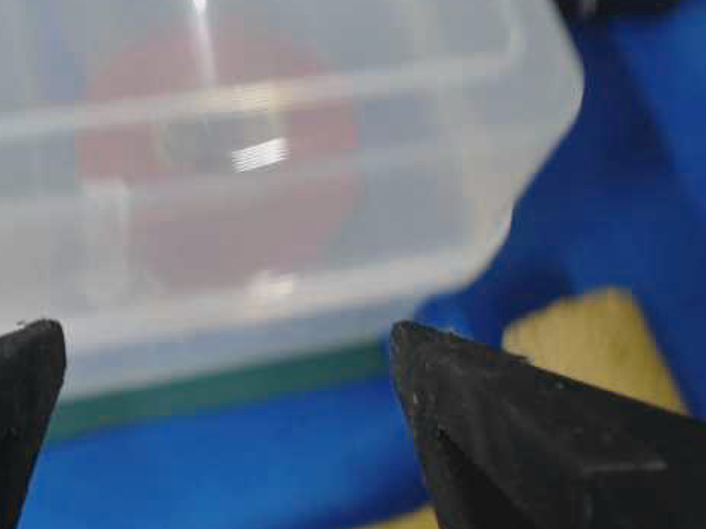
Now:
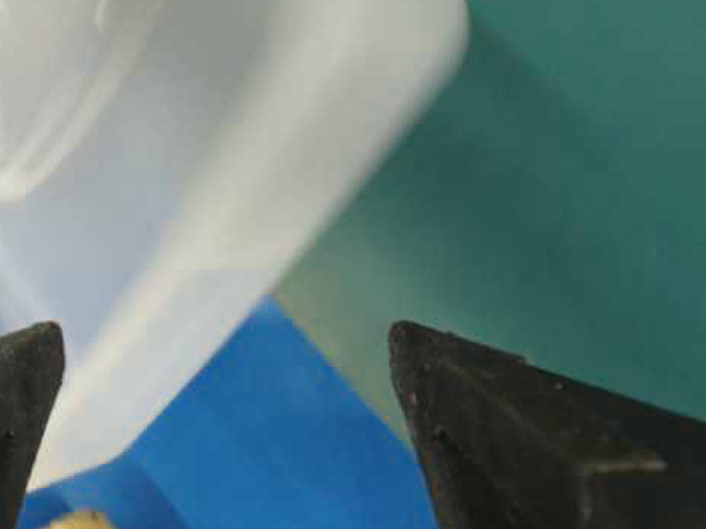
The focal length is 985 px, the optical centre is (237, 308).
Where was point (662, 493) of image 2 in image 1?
on the gripper
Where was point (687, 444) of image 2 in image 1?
on the gripper
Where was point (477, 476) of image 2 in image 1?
on the gripper
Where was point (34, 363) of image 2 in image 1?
on the gripper
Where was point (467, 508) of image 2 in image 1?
on the gripper
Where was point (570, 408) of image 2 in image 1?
on the gripper
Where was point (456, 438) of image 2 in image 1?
on the gripper
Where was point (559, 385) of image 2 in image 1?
on the gripper
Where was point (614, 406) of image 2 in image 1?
on the gripper
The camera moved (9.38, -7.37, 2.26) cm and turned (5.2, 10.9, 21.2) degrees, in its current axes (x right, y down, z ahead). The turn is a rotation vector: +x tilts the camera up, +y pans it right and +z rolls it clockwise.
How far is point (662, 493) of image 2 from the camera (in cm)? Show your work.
In image 1: it moves with the camera, so can't triangulate
Depth by eye: about 8.3 cm
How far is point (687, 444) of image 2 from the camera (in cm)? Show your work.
In image 1: it moves with the camera, so can't triangulate
Depth by eye: about 9.3 cm
